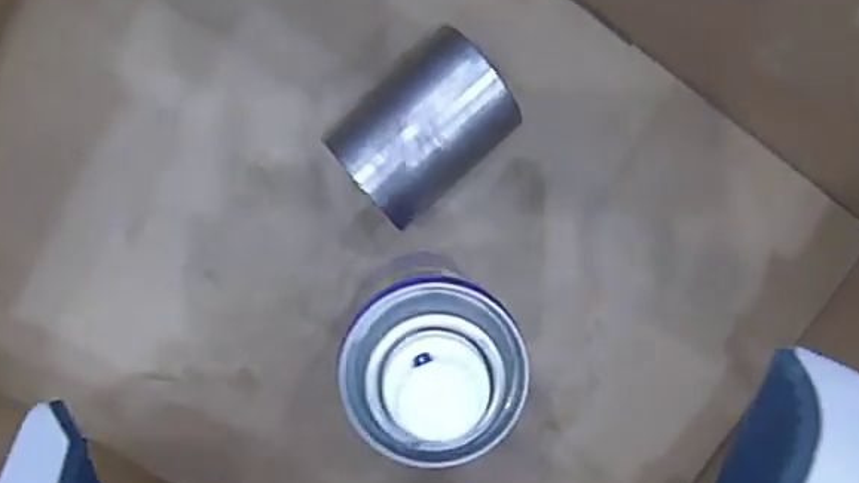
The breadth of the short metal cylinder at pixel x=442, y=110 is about 4 centimetres.
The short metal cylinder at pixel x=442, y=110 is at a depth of 22 centimetres.
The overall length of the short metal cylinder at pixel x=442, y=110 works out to 6 centimetres.
